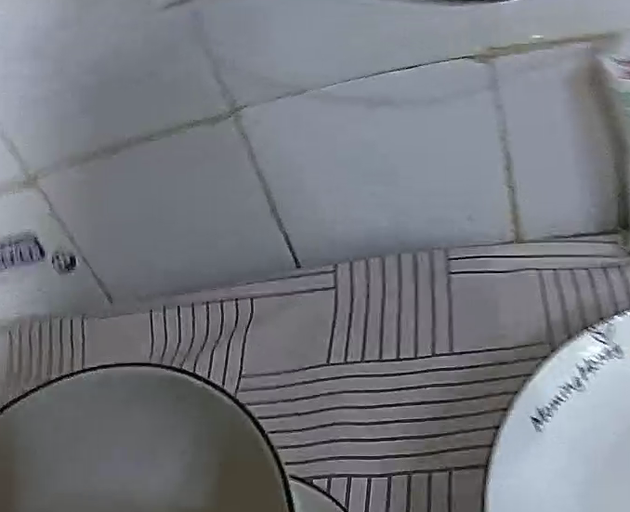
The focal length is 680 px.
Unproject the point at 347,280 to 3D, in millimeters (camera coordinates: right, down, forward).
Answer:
(21, 16, 450)

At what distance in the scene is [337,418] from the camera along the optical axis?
0.367 m

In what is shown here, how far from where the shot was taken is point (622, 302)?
0.373 m

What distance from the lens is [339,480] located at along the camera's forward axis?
0.335m

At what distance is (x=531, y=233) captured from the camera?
0.442 meters

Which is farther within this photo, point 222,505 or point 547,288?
point 547,288

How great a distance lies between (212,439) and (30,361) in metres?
0.382

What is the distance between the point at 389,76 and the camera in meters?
0.388

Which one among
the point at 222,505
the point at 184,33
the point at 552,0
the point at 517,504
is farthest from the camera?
the point at 184,33

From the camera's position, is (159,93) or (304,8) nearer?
(304,8)

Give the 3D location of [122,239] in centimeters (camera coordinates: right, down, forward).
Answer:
(-13.5, -1.4, 47.7)

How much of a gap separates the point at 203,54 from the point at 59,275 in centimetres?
21.6

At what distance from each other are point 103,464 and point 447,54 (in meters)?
0.297

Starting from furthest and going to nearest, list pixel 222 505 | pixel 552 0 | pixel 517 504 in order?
pixel 552 0
pixel 517 504
pixel 222 505

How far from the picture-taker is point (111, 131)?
42.3 centimetres

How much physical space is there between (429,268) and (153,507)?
30.2cm

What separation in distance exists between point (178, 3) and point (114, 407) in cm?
27.1

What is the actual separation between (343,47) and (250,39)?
52 millimetres

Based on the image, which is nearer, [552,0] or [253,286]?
[552,0]

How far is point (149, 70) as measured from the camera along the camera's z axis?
0.395 meters

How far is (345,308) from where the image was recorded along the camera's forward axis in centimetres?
43.2

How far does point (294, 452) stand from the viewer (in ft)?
1.176

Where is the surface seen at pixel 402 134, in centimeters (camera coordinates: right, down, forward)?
(5.3, -7.4, 41.1)
